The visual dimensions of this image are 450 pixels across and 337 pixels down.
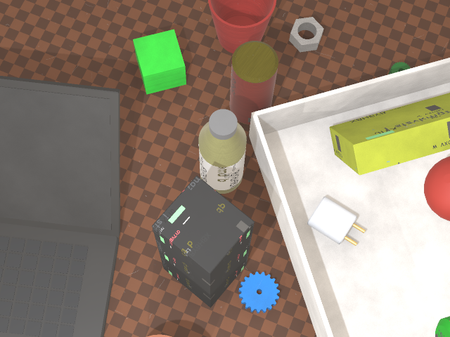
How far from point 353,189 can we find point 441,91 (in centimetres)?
18.1

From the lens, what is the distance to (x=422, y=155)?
3.095 ft

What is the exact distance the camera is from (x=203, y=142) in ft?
2.915

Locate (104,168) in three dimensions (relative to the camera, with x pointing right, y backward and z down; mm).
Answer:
(-135, -911, 0)

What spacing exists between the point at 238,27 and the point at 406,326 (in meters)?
0.407

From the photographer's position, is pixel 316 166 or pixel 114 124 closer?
pixel 114 124

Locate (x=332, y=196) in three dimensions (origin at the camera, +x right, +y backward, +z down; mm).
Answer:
(133, -1002, 34)

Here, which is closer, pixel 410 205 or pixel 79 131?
pixel 79 131

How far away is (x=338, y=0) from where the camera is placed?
1.095 m

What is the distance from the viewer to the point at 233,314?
956mm

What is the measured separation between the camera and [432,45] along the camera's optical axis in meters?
1.075

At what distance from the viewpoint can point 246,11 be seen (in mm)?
1071

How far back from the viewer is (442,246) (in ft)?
3.226

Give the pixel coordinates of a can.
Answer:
(252, 78)

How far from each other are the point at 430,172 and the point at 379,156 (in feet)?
0.198

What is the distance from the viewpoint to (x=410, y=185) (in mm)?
1008

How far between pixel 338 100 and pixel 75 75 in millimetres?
341

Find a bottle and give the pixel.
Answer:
(222,152)
